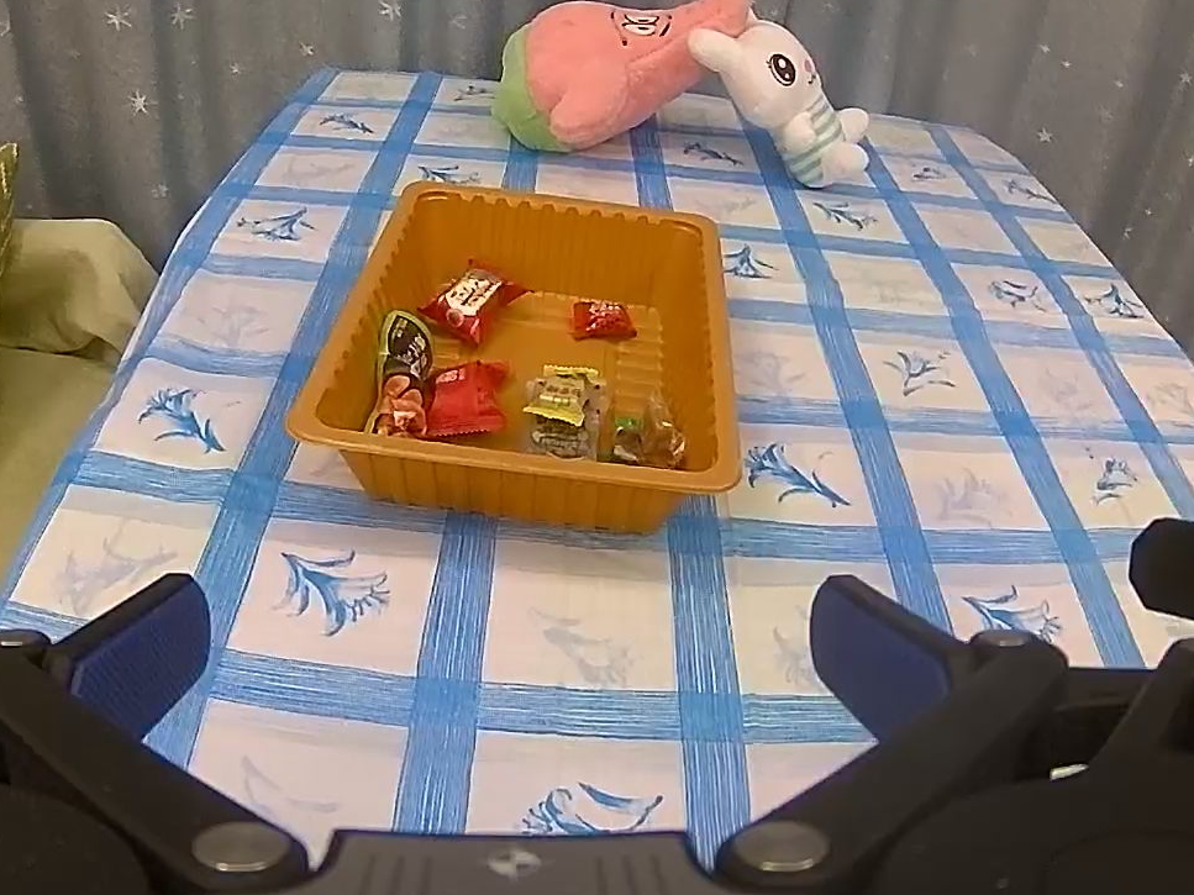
(1) Considering the gripper fingers open to 10 cm, is the orange tray @ (567,248) too wide to fit between them? Return JSON.
Solution: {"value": true}
(2) When the white plush rabbit is moved to the orange tray @ (567,248), is the motion up or down in the image? Return JSON.
Solution: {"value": "down"}
(3) Which is it in the photo: is the pink plush toy up or down from the orange tray @ (567,248)? Return JSON.
Solution: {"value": "up"}
(4) Going by the image alone, is the white plush rabbit on the right or the left of the orange tray @ (567,248)? Return JSON.
Solution: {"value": "right"}
(5) Imagine someone sliding the pink plush toy over to the white plush rabbit. Right or left, in the image? Return JSON.
Solution: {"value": "right"}
